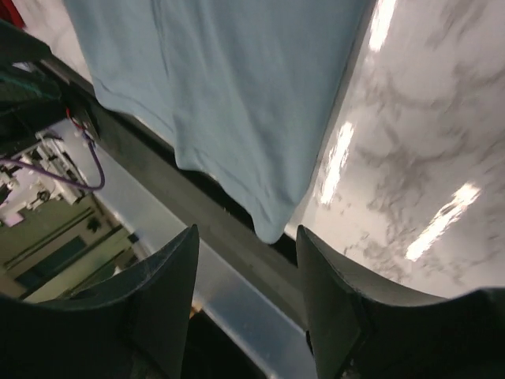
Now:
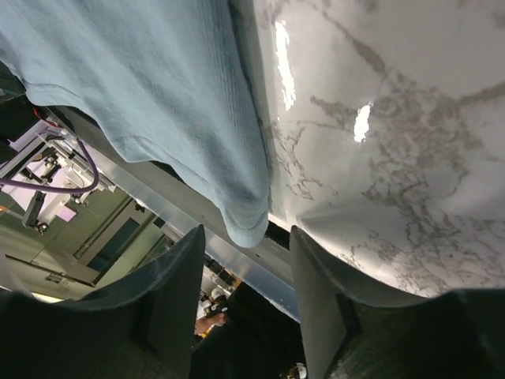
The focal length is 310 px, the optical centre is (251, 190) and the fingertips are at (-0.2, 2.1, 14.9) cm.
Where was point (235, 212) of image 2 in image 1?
[272, 210]
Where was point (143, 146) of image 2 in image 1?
[198, 157]
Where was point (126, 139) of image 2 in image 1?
[187, 150]
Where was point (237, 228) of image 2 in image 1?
[268, 224]
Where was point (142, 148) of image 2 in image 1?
[196, 159]
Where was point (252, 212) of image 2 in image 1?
[285, 212]
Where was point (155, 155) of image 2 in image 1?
[204, 166]
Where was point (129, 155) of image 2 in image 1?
[183, 163]
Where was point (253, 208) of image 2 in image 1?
[288, 209]
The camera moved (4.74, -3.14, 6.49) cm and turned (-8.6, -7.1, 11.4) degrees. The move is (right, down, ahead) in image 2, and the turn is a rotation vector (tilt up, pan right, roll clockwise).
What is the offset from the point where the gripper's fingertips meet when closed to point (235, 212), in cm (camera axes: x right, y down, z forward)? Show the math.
Match in image 1: (272, 210)
Lens distortion: small
With the camera's turn undone = (272, 210) rotated by (8.6, 7.1, -11.4) degrees = (310, 155)
Disparity in x = 310 - 235 = 75 px
Pixels from centre = 310 - 251 = 59 px
Depth = (focal length * move right - pixels from centre * move ahead) / disparity = (310 * 4.74 - 59 * 6.49) / 75 = (1469.4 - 382.91) / 75 = 1086.49 / 75 = 14.5 cm
Right of the camera = (x - centre x) * depth / focal length = (235 - 251) * 14.5 / 310 = -0.7 cm
Down from the camera = (y - centre y) * depth / focal length = (212 - 190) * 14.5 / 310 = 1.0 cm
From the fingertips = (right, down, depth) - fingertips = (-0.7, 1.0, 14.5) - (-0.2, 2.1, 14.9) = (-0.5, -1.1, -0.4) cm
Between the fingers? maybe
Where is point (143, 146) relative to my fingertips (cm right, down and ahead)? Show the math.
Match in image 1: (198, 157)
Lens distortion: small
With the camera's turn undone = (198, 157) rotated by (8.6, 7.1, -11.4) degrees = (226, 117)
Disparity in x = 226 - 143 = 83 px
Pixels from centre = 226 - 251 = -25 px
Depth = (focal length * move right - pixels from centre * move ahead) / disparity = (310 * 4.74 - (-25) * 6.49) / 83 = (1469.4 - (-162.25)) / 83 = 1631.65 / 83 = 19.7 cm
Right of the camera = (x - centre x) * depth / focal length = (143 - 251) * 19.7 / 310 = -6.9 cm
Down from the camera = (y - centre y) * depth / focal length = (146 - 190) * 19.7 / 310 = -2.8 cm
From the fingertips = (right, down, depth) - fingertips = (-6.9, -2.8, 19.7) - (-0.2, 2.1, 14.9) = (-6.7, -4.9, 4.8) cm
Between the fingers? no
